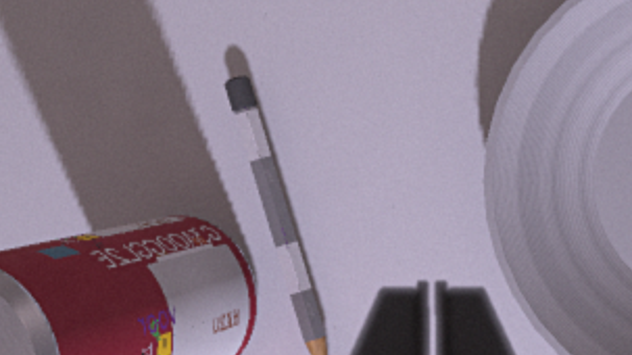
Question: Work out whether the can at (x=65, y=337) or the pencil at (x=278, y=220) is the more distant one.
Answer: the pencil

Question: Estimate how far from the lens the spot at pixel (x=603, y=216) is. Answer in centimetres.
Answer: ~34.3 cm

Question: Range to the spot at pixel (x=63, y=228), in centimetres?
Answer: ~45.3 cm

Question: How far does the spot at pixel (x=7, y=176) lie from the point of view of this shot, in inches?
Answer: ~18.3 in

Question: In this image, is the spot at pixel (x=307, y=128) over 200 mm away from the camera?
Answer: yes

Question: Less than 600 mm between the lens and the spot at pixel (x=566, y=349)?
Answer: yes

